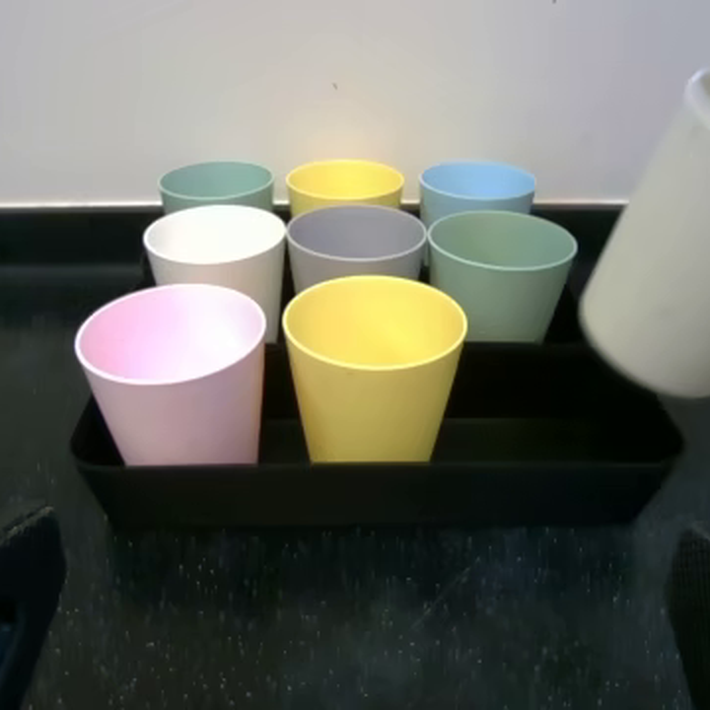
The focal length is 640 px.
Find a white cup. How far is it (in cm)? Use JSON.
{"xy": [212, 239], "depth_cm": 35.6}
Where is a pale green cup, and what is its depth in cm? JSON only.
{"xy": [496, 249], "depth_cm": 36.3}
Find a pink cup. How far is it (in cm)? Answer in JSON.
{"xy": [168, 346], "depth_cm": 29.2}
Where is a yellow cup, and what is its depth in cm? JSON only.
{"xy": [373, 326], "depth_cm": 29.8}
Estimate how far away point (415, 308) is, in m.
0.29
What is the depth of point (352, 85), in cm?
43.1
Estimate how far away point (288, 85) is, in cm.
43.2
